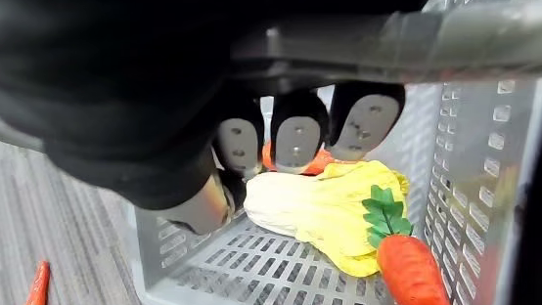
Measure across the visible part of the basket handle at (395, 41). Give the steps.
True span ~ 1.3 cm
Edge pixels: (393, 13), (398, 82)
Apparent span = sqrt((398 - 393)**2 + (82 - 13)**2) = 69 px
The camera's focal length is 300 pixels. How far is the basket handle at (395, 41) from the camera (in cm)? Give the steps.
Depth = focal length * true span / apparent span = 300 * 1.3 / 69 = 5.7 cm
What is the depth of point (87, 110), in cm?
5.2
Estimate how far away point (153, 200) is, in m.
0.081
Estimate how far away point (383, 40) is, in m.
0.057
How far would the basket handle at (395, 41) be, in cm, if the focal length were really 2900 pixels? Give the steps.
Depth = focal length * true span / apparent span = 2900 * 1.3 / 69 = 54.6 cm
